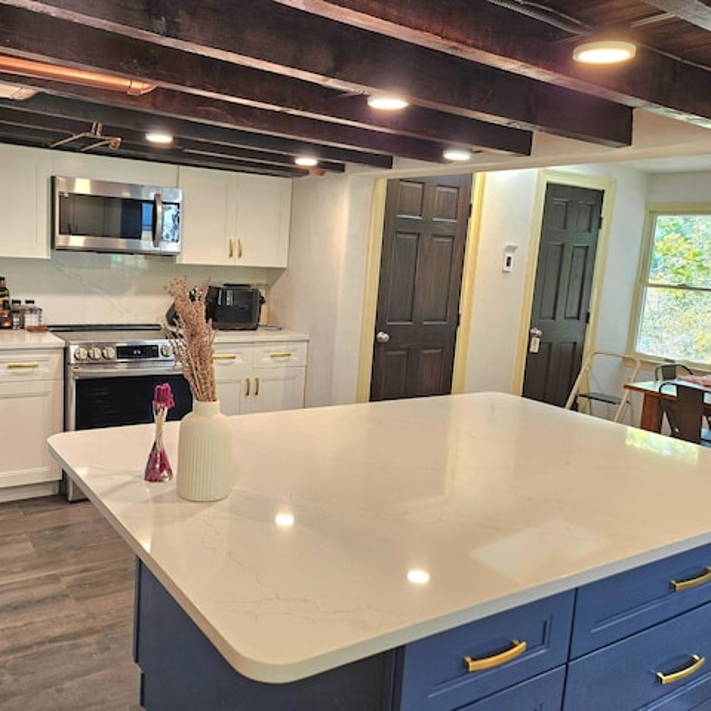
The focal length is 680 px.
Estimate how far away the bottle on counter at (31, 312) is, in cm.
418.4
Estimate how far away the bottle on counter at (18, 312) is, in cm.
418.0
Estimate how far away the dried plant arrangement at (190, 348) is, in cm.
153.5
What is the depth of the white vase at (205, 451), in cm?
159.6
